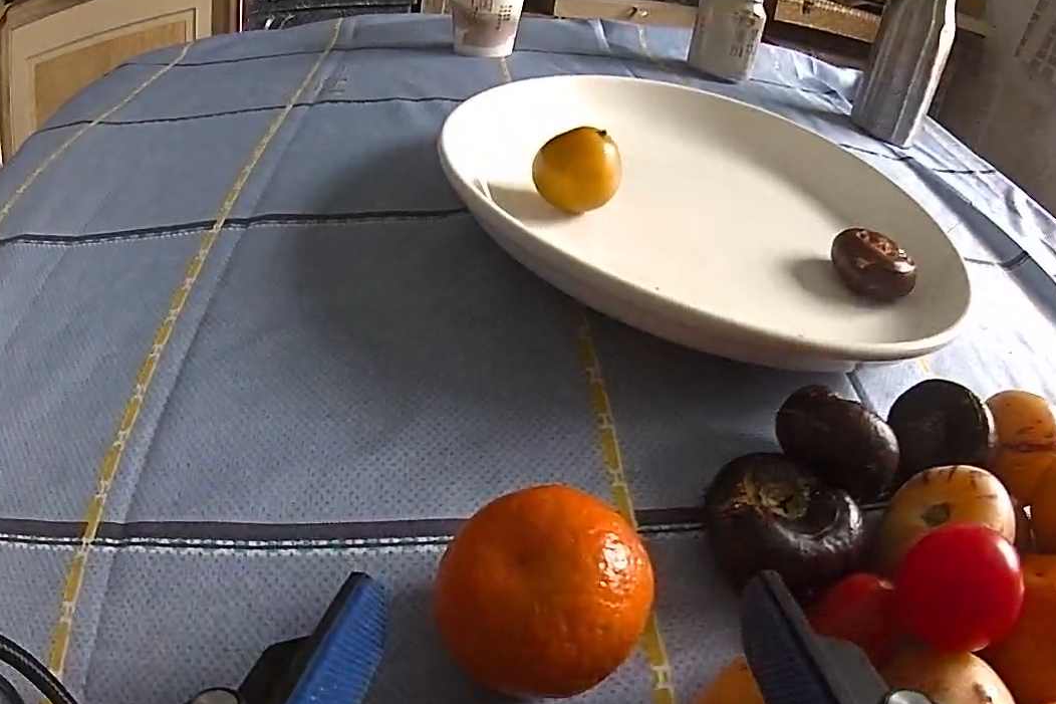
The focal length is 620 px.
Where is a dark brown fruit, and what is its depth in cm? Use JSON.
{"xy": [823, 430], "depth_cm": 16.6}
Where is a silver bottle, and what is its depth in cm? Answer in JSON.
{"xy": [918, 17], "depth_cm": 39.6}
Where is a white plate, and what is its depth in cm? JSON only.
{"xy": [718, 230], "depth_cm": 27.6}
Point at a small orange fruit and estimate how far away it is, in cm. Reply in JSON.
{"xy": [545, 583], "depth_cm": 11.4}
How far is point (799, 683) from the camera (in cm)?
8.3
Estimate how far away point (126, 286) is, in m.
0.208
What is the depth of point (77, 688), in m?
0.109
